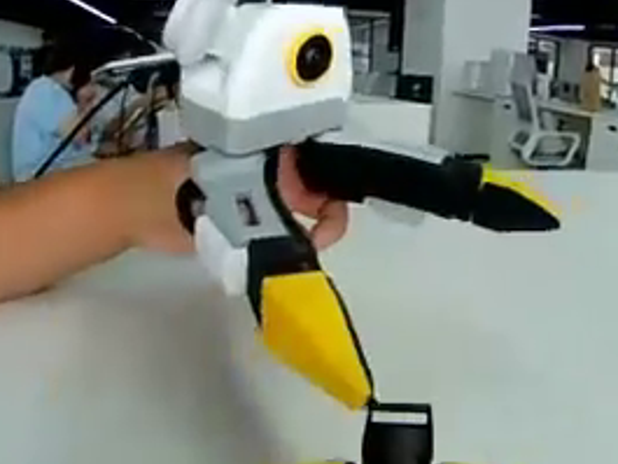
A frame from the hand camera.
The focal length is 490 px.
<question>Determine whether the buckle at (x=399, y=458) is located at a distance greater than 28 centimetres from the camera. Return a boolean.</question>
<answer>false</answer>
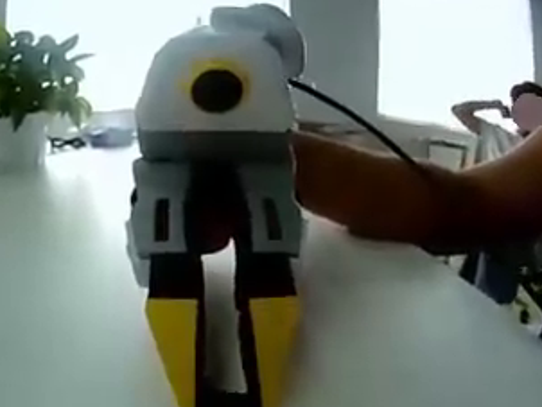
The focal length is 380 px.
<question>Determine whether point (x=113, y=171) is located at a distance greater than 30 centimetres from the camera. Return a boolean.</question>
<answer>true</answer>
